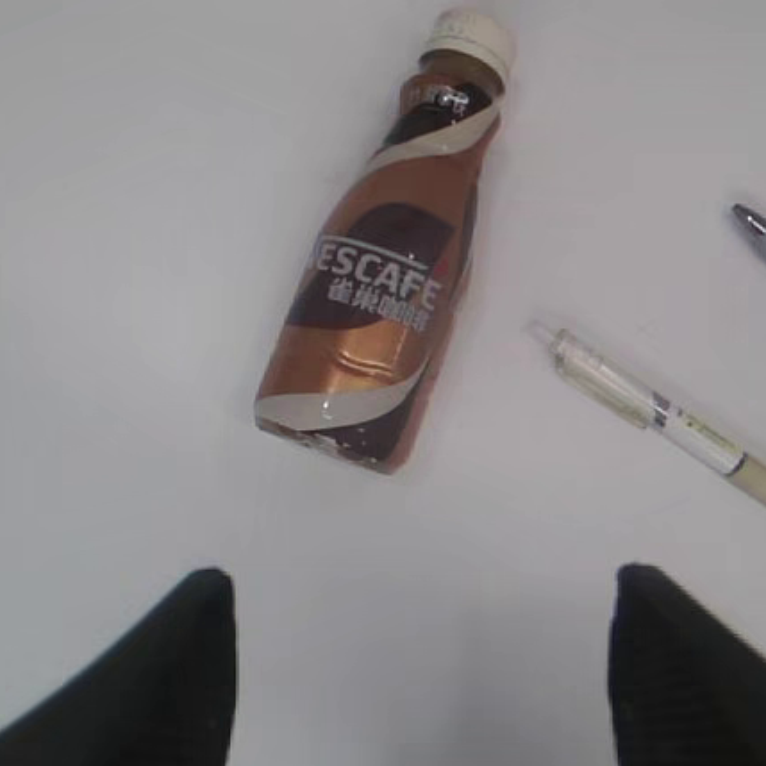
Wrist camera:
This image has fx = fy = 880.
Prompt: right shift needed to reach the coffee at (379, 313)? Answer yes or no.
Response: No

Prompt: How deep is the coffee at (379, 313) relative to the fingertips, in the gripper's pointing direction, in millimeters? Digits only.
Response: 181

